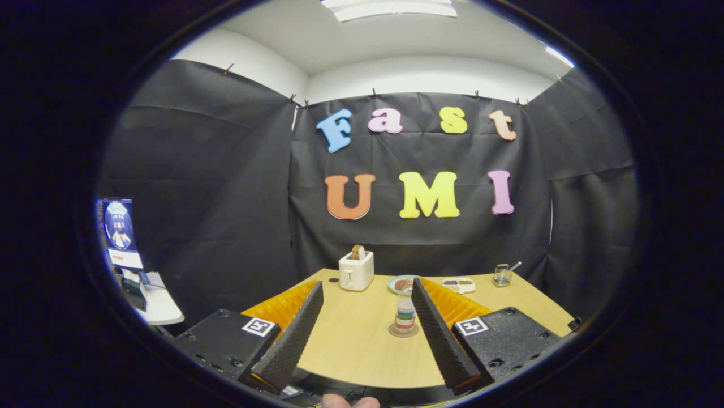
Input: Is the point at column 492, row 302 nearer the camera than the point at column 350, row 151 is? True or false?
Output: true
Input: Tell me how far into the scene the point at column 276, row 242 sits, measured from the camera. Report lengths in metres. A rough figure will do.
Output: 1.00 metres
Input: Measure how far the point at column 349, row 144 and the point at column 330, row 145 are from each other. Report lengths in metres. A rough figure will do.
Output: 0.13 metres
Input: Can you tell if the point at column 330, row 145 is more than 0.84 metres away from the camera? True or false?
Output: true
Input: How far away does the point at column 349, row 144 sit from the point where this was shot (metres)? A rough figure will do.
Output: 1.11 metres
